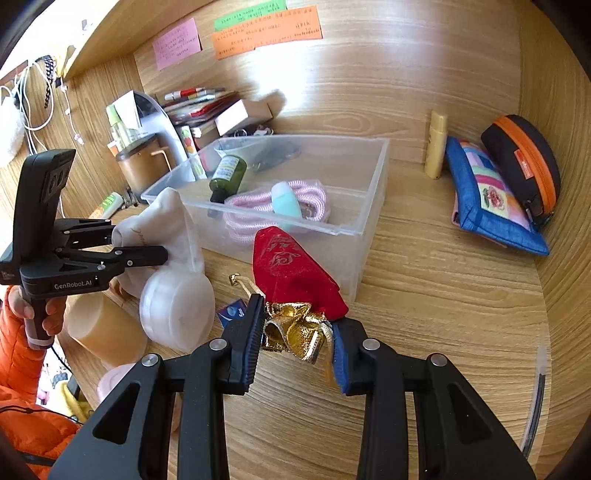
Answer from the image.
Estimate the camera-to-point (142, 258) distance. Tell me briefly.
The camera is 168 mm from point (142, 258).
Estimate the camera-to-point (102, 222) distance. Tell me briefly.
The camera is 186 mm from point (102, 222).
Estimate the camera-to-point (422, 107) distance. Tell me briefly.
The camera is 258 mm from point (422, 107).
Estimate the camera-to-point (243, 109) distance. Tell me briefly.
The camera is 309 mm from point (243, 109).
